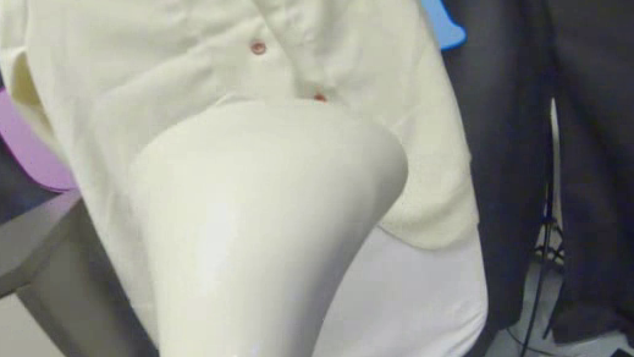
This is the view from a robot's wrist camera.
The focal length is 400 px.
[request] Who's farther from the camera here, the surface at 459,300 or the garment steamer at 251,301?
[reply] The surface at 459,300.
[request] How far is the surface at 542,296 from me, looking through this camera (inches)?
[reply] Approx. 50.7 in.
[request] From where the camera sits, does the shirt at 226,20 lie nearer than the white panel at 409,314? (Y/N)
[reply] Y.
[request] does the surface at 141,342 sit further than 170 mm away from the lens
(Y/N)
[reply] Y.
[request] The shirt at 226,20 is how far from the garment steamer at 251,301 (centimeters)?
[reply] Approx. 34.3 cm.
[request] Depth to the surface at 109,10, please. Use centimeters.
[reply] Approx. 32.1 cm.
